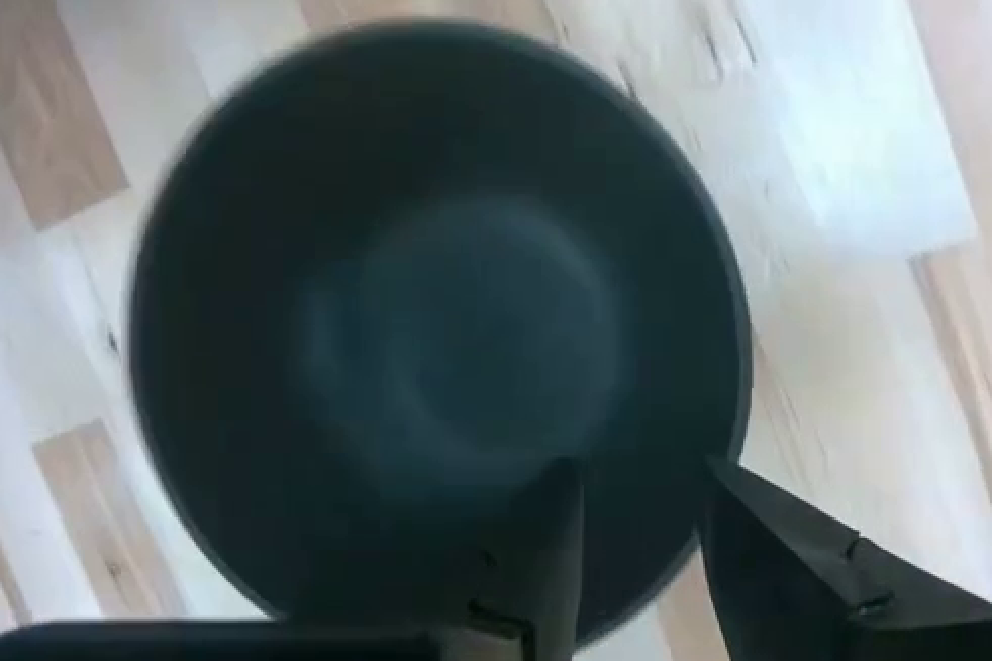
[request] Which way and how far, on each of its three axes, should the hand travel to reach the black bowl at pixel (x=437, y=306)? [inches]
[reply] Looks like 2.1 inches to the left, 0.0 inches up and 4.0 inches forward.
